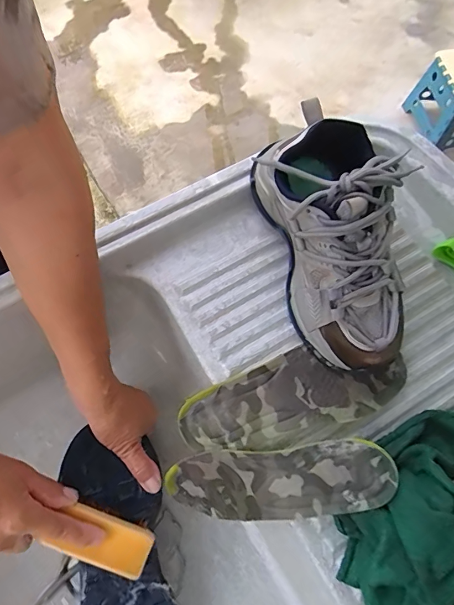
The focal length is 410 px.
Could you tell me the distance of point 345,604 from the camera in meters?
0.35

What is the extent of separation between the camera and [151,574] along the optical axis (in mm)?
412

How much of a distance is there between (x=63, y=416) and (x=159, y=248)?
26.7 cm

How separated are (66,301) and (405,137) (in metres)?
0.41

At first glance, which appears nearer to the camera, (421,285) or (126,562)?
(126,562)

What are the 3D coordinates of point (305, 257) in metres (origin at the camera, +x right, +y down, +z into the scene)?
(0.068, -0.041, 0.362)

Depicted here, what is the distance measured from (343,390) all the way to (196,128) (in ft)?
4.77

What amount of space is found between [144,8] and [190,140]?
90.4cm

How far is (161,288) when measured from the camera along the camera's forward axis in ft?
1.37

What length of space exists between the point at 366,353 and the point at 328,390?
0.06 meters

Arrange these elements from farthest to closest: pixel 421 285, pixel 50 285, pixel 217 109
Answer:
1. pixel 217 109
2. pixel 421 285
3. pixel 50 285

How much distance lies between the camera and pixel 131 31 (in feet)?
6.11

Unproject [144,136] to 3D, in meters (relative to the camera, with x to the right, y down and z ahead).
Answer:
(-0.322, -0.645, 1.548)

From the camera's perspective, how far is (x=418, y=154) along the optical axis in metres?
0.46

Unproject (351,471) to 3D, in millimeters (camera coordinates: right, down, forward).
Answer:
(101, 138, 342)

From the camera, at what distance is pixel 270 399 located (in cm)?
38.0

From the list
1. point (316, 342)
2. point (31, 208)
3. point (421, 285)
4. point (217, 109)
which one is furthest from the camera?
point (217, 109)

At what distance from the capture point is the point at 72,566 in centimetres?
46.9

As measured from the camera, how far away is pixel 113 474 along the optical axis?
0.44m

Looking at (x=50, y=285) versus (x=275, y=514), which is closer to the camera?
(x=50, y=285)

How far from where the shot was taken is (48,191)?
27.3 cm

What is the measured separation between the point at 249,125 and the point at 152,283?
1.31 meters

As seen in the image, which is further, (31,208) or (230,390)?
(230,390)
